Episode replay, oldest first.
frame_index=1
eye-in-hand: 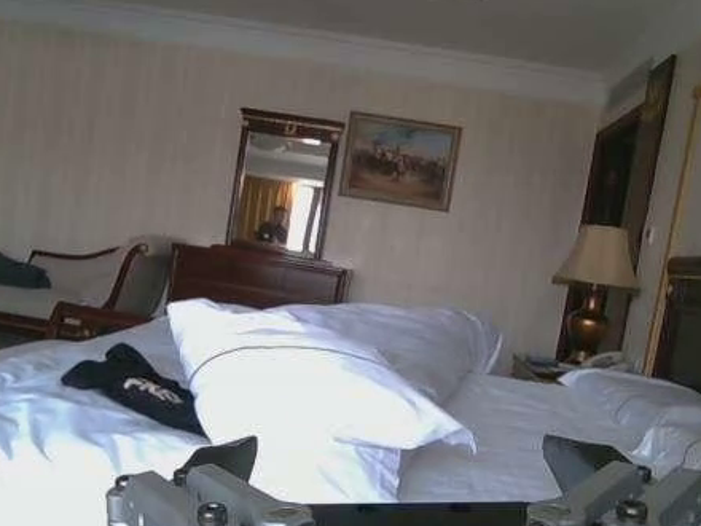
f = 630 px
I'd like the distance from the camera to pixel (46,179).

14.9 feet

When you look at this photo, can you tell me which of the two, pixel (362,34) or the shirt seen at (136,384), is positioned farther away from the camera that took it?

pixel (362,34)

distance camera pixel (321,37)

14.4 feet

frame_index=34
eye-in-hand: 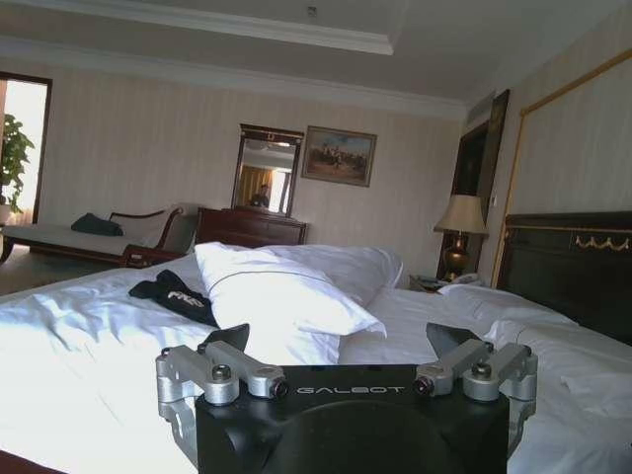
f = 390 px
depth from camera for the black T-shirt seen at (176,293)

3.9 feet

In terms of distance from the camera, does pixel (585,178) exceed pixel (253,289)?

yes

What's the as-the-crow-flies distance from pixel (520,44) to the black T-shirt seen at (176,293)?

9.9 feet

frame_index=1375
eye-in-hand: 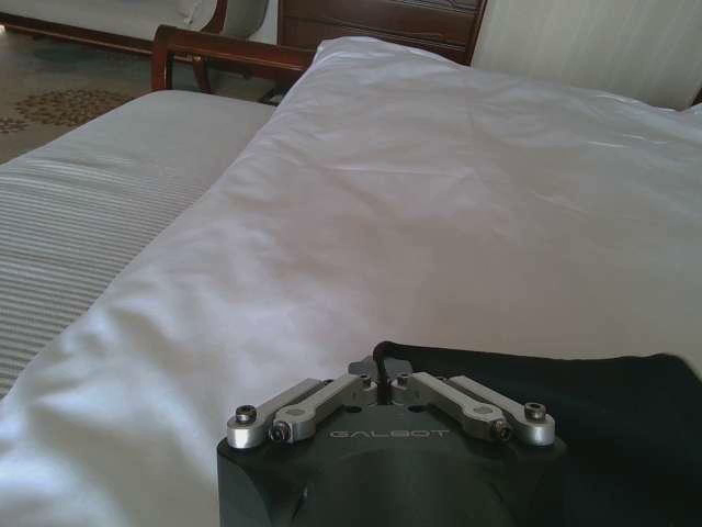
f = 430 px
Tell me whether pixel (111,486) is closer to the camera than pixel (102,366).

yes

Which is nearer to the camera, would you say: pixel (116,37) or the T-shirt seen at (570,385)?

the T-shirt seen at (570,385)

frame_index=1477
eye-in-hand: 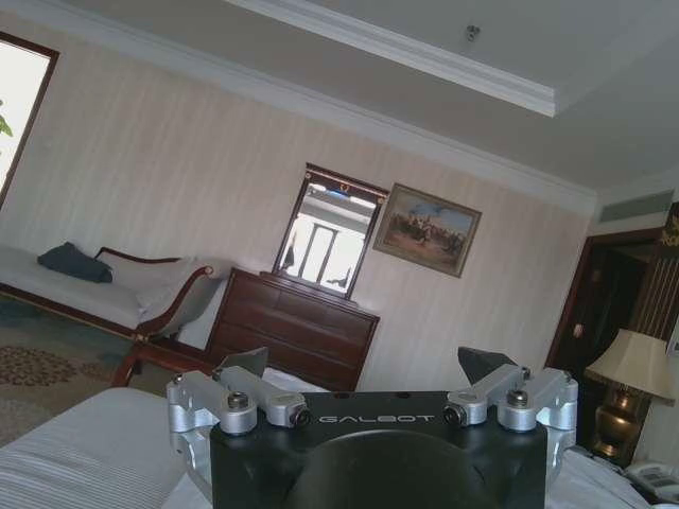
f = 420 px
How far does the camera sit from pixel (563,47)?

7.0 feet

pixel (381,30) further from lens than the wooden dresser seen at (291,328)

no

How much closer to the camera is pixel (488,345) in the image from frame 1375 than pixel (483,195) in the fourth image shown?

10.6 feet

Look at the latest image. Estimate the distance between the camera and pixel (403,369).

11.4 feet

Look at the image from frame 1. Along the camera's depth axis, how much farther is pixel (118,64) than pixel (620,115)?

1.9 feet

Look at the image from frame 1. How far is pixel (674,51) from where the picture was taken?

10.5 feet

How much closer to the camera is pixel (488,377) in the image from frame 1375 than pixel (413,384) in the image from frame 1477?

10.5 feet

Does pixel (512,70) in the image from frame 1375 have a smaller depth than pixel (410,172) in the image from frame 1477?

yes

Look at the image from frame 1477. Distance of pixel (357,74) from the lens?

9.5 feet

